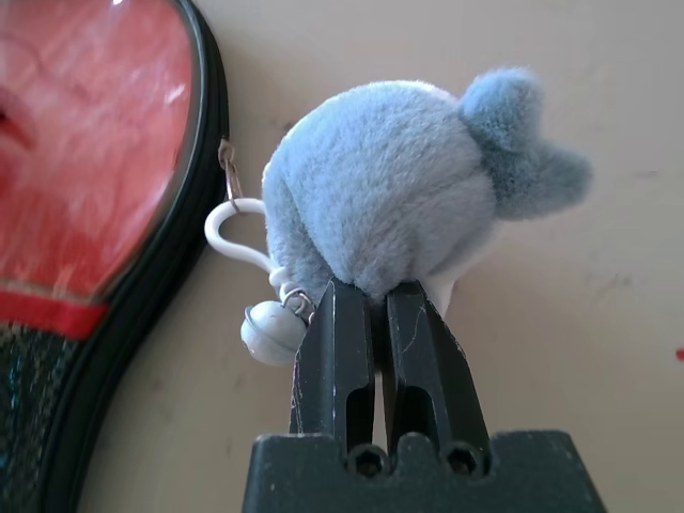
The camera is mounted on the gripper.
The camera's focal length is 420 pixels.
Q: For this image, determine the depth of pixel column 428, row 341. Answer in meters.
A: 0.089 metres
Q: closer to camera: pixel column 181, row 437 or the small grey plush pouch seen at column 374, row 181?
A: The small grey plush pouch seen at column 374, row 181
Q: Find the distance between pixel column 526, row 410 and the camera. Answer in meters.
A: 0.143 metres
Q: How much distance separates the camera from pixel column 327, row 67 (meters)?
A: 0.188 metres
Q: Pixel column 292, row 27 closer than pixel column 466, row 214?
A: No
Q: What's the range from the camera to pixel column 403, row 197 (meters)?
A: 0.097 metres
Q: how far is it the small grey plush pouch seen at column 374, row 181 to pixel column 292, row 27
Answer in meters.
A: 0.137 metres
